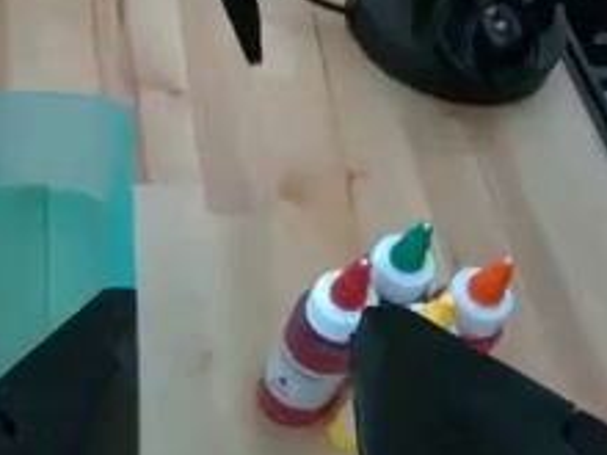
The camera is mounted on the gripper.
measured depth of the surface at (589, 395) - 49.8 cm
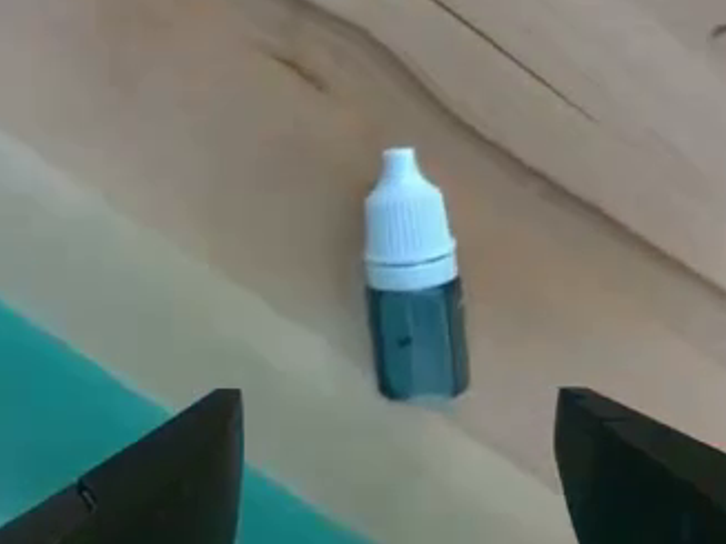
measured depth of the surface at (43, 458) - 17.0 cm
